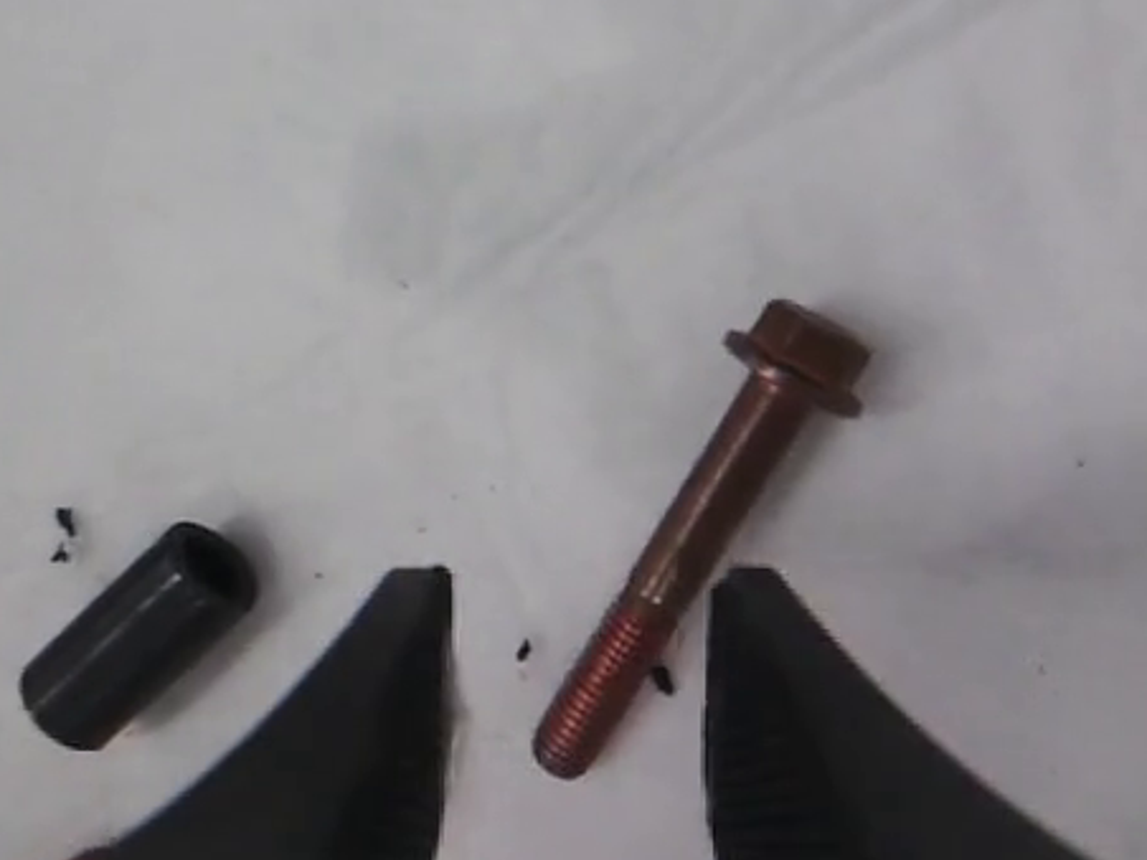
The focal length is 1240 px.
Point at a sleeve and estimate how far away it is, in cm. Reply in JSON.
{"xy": [138, 632], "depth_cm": 18.1}
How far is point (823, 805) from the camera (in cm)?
7.9
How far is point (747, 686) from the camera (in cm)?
9.6
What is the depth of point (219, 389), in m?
0.193
